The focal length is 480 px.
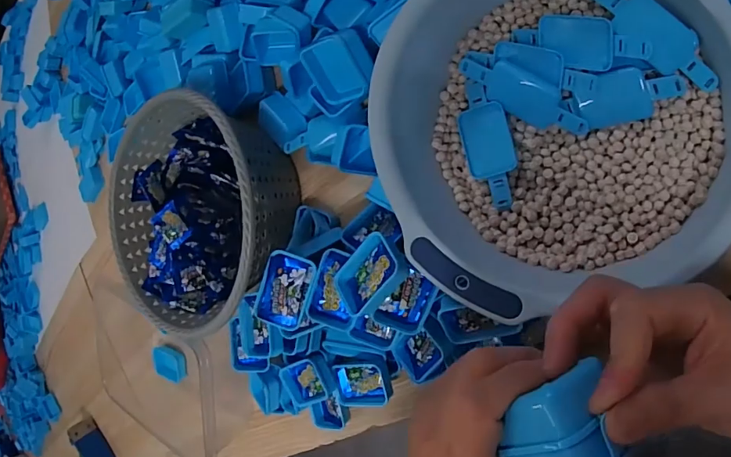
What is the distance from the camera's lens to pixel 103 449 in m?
0.886

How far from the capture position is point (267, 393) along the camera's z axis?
0.504 m

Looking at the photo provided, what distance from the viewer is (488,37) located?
0.346 meters

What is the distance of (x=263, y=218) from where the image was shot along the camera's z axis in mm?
409

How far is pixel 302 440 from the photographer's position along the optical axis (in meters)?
0.533

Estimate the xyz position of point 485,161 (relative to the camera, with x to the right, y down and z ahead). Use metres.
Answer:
(0.088, -0.052, 0.354)

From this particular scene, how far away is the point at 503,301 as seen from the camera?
0.299 m

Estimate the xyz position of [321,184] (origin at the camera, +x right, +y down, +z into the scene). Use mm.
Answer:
(-43, -44, 469)

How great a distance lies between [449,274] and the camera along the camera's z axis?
318mm

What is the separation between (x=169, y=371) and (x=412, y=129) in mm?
502

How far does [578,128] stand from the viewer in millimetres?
316

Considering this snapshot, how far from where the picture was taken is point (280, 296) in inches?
15.26

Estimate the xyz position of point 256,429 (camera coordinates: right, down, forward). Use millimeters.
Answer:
(-146, 244, 560)
